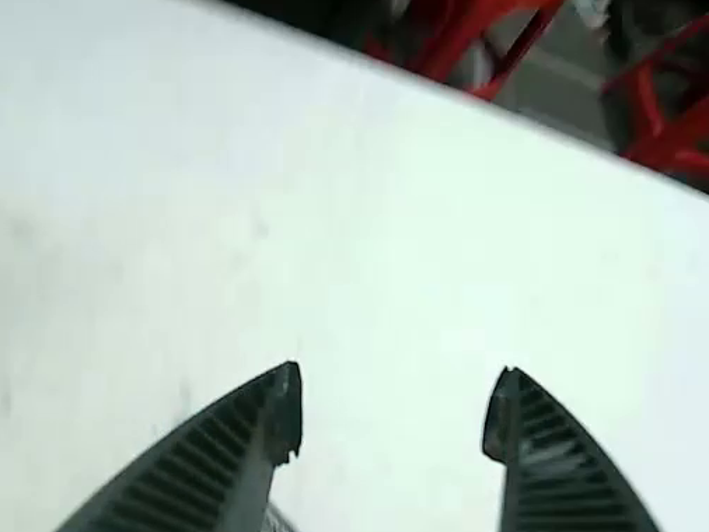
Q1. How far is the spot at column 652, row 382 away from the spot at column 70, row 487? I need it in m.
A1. 0.340

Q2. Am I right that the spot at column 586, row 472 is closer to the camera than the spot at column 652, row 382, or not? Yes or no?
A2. yes

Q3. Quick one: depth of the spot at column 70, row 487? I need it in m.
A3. 0.252

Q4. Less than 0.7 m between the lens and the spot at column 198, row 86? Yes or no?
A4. yes

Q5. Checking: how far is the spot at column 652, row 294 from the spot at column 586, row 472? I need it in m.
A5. 0.380

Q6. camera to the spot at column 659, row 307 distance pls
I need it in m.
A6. 0.436

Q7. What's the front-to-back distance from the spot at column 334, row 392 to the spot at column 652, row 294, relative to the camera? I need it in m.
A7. 0.124

